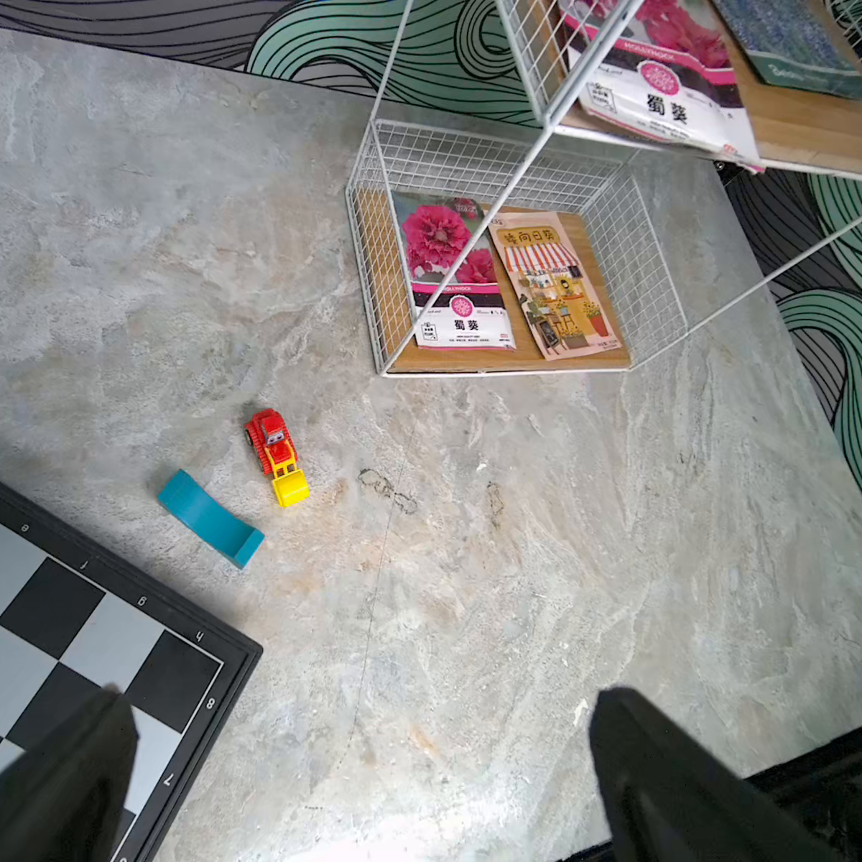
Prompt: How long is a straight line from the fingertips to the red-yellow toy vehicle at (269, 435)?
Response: 285 mm

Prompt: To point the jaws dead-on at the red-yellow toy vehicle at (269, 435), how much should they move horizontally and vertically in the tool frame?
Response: left 71 mm and down 75 mm

